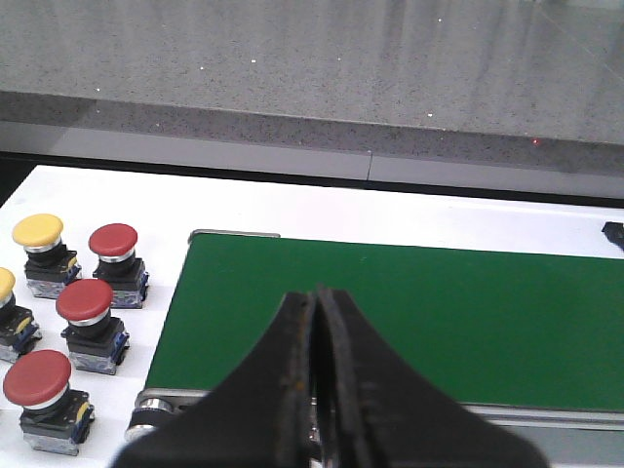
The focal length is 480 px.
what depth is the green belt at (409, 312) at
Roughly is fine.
About 14 inches.
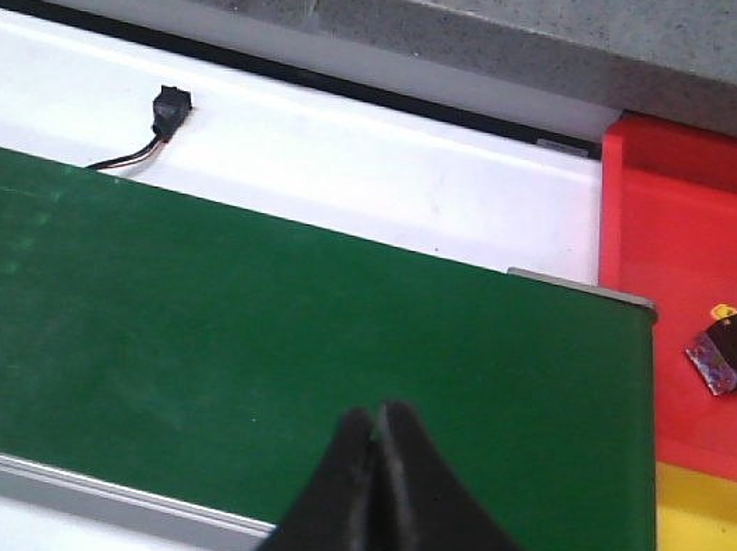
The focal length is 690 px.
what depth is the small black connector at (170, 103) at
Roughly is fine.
About 19 inches.
